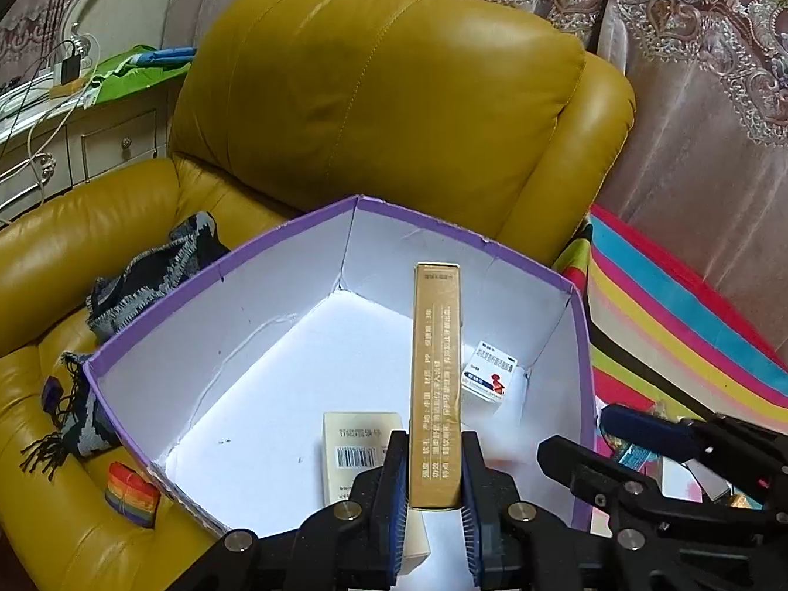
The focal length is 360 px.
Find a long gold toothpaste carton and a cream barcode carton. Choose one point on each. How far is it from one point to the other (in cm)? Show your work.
Long gold toothpaste carton: pixel (435, 375), depth ≈ 11.0 cm
Cream barcode carton: pixel (358, 446), depth ≈ 20.6 cm
Offset in the image plane ≈ 6.8 cm
Depth offset = 20.6 − 11.0 = 9.6 cm
Straight-line distance = √(offset in the image plane² + depth offset²) = √(6.8² + 9.6²) = 11.8 cm
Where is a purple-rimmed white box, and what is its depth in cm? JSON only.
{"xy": [578, 346], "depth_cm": 26.3}
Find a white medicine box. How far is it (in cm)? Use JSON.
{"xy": [490, 372], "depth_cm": 30.9}
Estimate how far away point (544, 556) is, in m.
0.063
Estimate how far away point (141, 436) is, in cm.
16.6
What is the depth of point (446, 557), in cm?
21.6
